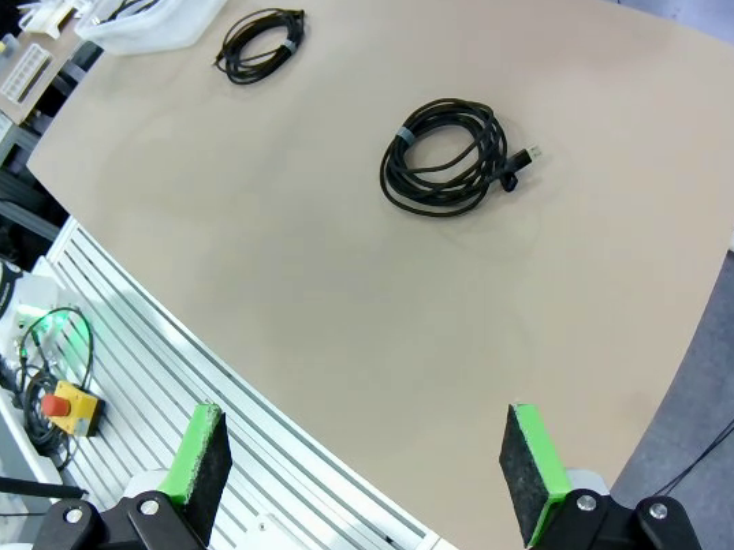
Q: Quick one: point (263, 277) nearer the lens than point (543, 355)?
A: No
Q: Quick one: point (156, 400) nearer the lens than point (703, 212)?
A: No
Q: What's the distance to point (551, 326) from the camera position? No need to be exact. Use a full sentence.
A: The photo places point (551, 326) at a depth of 403 millimeters.
